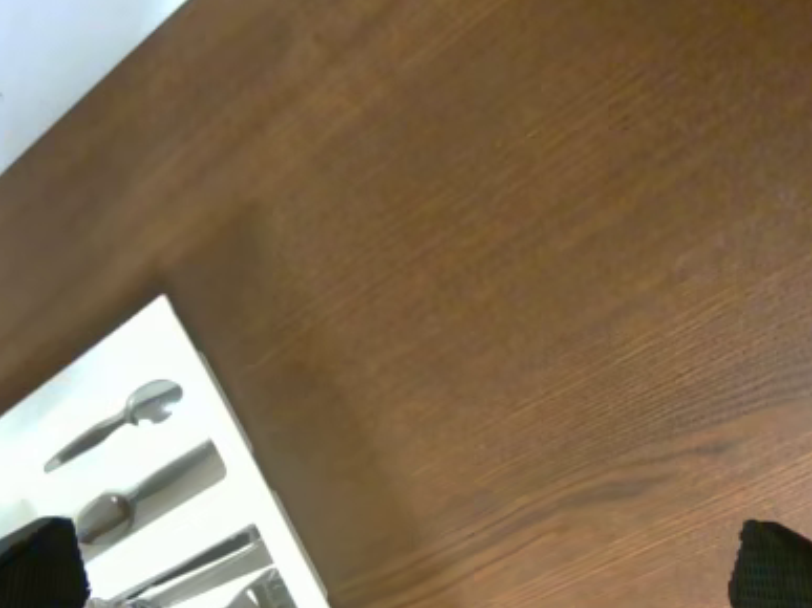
What's the distance from my viewpoint to the spoon @ (147, 407)? No need to be exact. Answer: ~0.46 m
what's the side-to-side gap from the fingers to the spoon @ (147, 407)
No need to be exact. Answer: 0.18 m left
